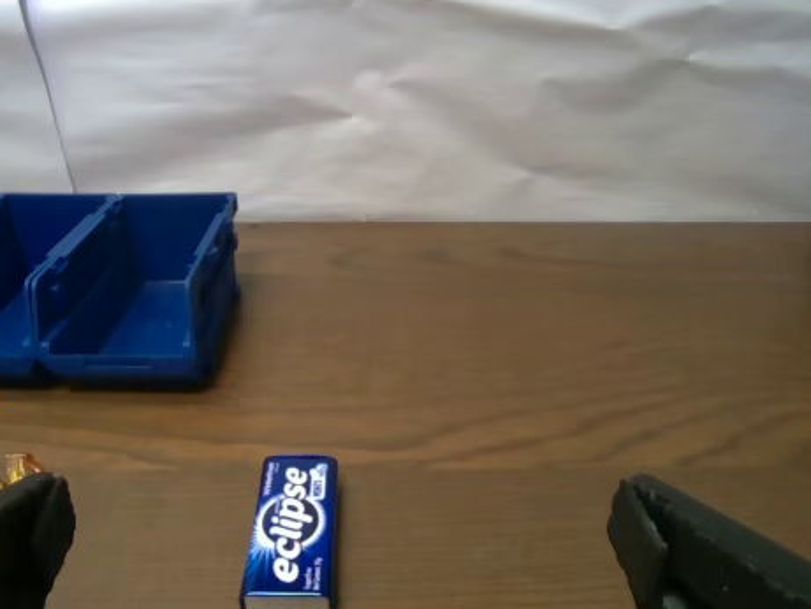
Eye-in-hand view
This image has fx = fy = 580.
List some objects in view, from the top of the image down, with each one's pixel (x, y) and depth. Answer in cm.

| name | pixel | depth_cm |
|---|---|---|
| blue plastic bin | [145, 287] | 49.0 |
| blue eclipse mint tin | [291, 562] | 24.5 |

